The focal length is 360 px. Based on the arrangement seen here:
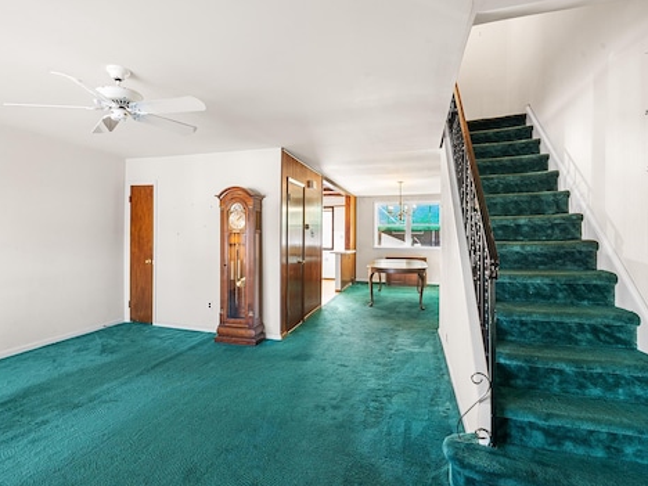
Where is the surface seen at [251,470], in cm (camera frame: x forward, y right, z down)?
(197, -41, 126)

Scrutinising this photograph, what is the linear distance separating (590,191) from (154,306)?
5105 mm

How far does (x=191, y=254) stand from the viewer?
4.89m

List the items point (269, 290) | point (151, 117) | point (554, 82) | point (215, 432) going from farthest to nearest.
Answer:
point (269, 290) → point (554, 82) → point (151, 117) → point (215, 432)

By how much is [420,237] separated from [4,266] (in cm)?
838

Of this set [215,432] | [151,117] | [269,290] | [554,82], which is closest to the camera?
[215,432]

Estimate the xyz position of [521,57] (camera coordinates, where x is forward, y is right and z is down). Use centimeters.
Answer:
(459, 232, -220)

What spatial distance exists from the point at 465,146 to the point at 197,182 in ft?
11.6

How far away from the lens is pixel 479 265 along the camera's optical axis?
235 cm

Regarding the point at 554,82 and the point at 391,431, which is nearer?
the point at 391,431

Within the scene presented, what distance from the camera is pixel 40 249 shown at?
13.0 ft

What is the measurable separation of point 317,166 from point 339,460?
459 cm

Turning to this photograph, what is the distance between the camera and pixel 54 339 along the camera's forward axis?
4.09m

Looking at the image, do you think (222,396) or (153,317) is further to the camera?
(153,317)

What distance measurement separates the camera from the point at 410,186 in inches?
330

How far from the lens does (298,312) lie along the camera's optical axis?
5.22m

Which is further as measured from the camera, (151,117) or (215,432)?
(151,117)

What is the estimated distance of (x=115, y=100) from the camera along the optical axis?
239 centimetres

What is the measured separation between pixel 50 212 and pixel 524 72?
5817 mm

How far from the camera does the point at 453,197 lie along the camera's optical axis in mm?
3294

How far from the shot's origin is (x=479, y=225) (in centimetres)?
232

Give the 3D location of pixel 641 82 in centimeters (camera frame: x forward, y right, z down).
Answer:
(242, 193, -98)

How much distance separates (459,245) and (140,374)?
3.03m
